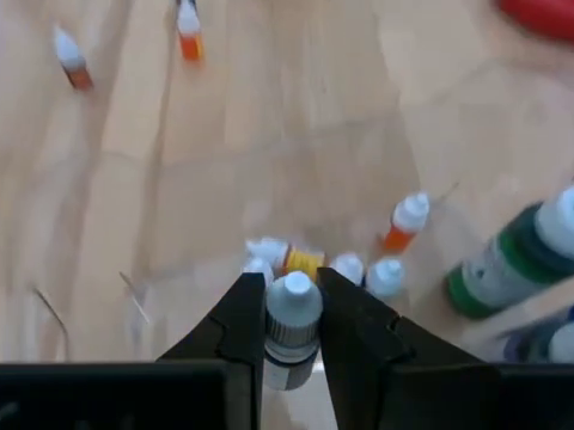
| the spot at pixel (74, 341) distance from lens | 20.9 cm |
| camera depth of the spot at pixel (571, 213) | 16.1 cm |
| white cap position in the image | (294, 296) |
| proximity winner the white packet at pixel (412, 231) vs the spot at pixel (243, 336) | not in view |
